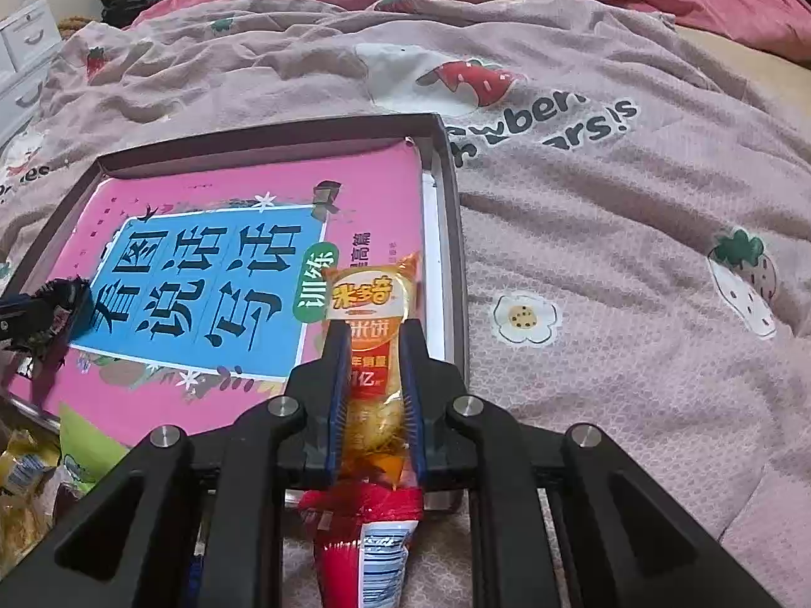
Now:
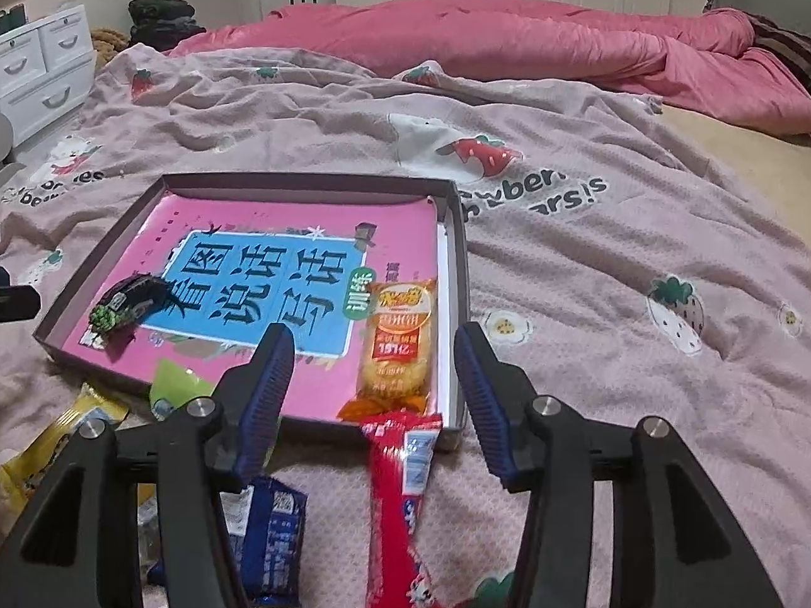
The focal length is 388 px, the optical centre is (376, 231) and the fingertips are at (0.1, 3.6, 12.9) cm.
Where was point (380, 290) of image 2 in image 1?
[338, 278]
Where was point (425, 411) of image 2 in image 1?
[399, 484]
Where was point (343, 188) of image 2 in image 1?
[300, 140]
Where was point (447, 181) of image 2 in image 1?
[430, 115]
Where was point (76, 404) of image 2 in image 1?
[8, 451]
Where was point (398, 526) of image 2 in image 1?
out of view
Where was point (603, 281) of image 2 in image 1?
[652, 239]
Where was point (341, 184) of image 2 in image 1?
[298, 135]
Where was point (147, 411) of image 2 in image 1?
[64, 463]
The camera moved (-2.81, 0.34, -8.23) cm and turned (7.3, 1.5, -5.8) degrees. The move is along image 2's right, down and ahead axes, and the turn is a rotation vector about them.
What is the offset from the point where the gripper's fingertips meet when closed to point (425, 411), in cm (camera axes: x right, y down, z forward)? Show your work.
Same point in image 1: (399, 484)
Lens distortion: too large to triangulate
Depth ≈ 17.9 cm
Right of the camera ≈ 2.5 cm
Down from the camera ≈ 9.1 cm
Offset = (right, down, depth) - fingertips = (2.5, 9.1, 17.9) - (0.1, 3.6, 12.9) = (2.4, 5.5, 5.0) cm
Between the fingers? no
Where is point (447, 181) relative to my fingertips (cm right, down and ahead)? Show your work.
Same point in image 1: (430, 115)
Lens distortion: small
Without the rotation = (430, 115) rotated by (-7.3, -1.5, 5.8) degrees = (427, 173)
Shift in x = 427 - 447 = -20 px
Pixels from centre = 427 - 376 = 51 px
Depth = (focal length * move right - pixels from centre * move ahead) / shift = (388 * (-2.81) - 51 * (-8.23)) / (-20) = (-1090.28 - (-419.73)) / (-20) = -670.55 / (-20) = 33.5 cm
Right of the camera ≈ 6.3 cm
Down from the camera ≈ -4.4 cm
Offset = (right, down, depth) - fingertips = (6.3, -4.4, 33.5) - (0.1, 3.6, 12.9) = (6.2, -8.0, 20.6) cm
Between the fingers? no
